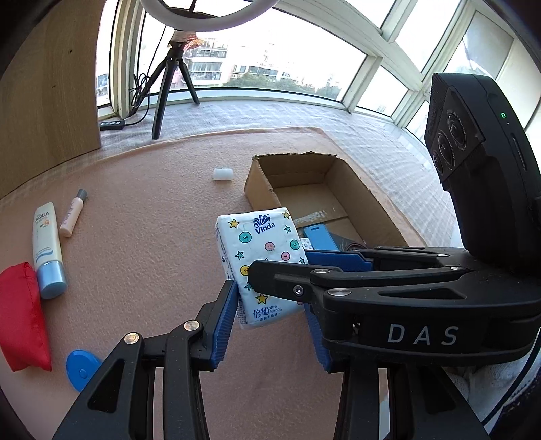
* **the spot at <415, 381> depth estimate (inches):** 1.7
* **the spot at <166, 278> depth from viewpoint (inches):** 7.9
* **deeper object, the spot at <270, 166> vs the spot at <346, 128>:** spot at <346, 128>
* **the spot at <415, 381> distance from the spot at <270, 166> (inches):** 11.2
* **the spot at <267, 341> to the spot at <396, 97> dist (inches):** 61.8
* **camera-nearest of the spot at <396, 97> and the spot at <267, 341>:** spot at <267, 341>
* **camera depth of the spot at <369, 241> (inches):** 12.4
